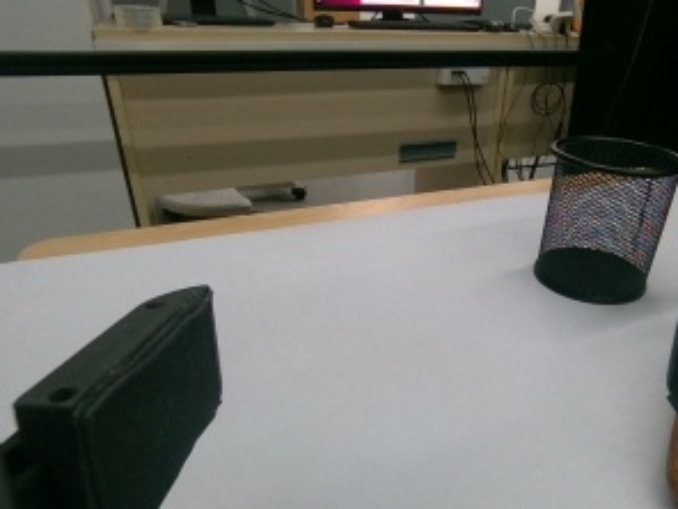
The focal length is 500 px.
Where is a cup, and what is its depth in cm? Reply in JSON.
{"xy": [615, 175], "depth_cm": 30.9}
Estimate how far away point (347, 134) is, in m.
1.514
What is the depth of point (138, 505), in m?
0.068
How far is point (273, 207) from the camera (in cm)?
209.7
